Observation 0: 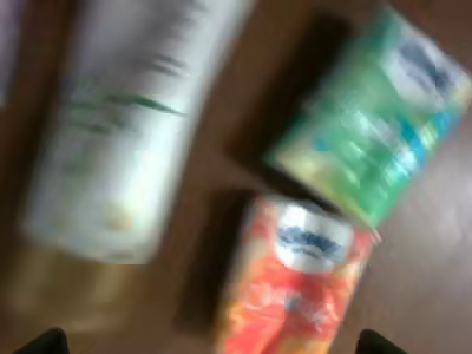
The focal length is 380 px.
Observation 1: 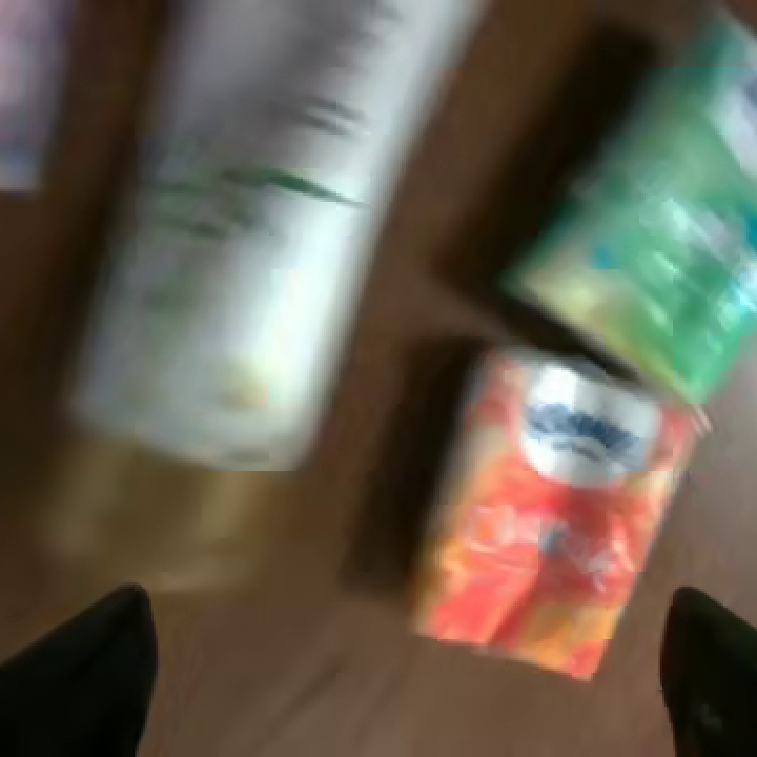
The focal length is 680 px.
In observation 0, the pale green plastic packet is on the right.
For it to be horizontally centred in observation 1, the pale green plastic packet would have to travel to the left.
